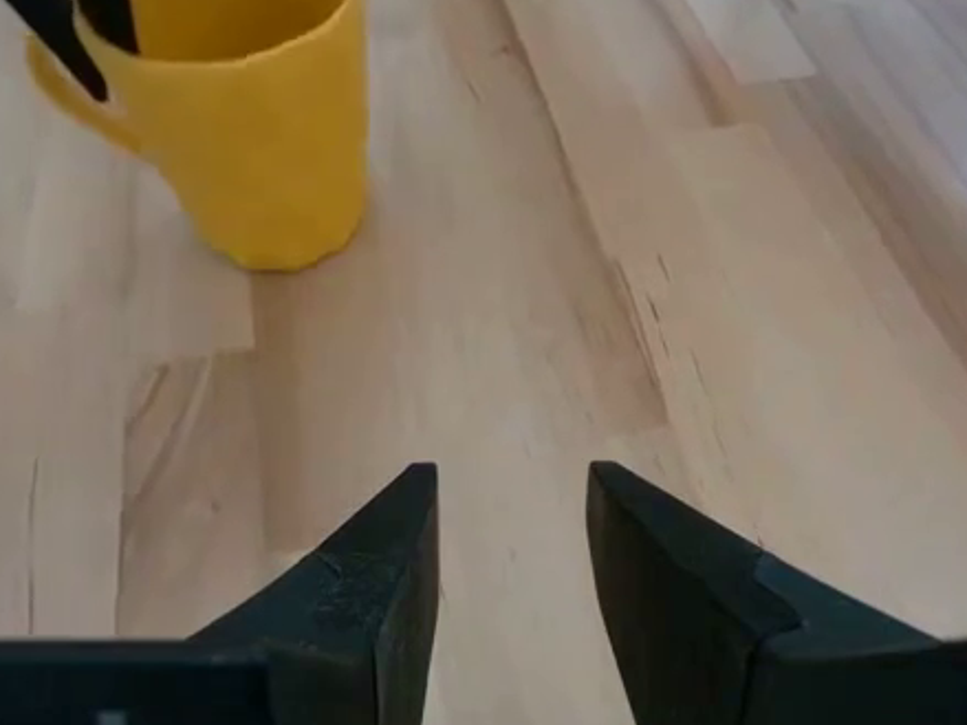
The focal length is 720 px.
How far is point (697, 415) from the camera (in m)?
0.246
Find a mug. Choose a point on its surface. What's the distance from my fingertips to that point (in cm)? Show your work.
Where the fingertips would meet: pixel (520, 486), depth ≈ 10.9 cm
Mug: pixel (241, 111), depth ≈ 21.2 cm
Forward = object depth − fingertip depth = 21.2 − 10.9 = 10.3 cm
Right of the fingertips ≈ -7.3 cm
Down from the fingertips ≈ -9.4 cm
Total distance = √(forward² + right² + down²) = √(10.3² + (-7.3)² + (-9.4)²) = 15.7 cm
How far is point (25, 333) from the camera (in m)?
0.269
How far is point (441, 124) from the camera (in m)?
0.326
